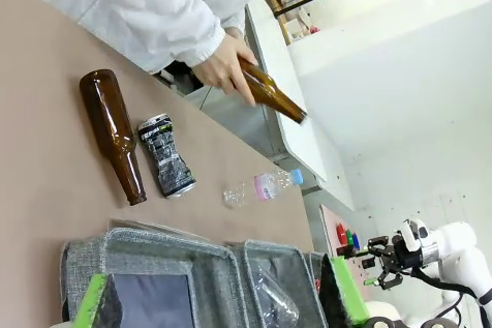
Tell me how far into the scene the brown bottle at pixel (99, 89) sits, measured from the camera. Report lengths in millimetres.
About 493 millimetres.
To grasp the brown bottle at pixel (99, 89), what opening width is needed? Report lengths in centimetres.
About 5.2 centimetres.
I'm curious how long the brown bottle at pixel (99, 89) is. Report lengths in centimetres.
About 19.2 centimetres.
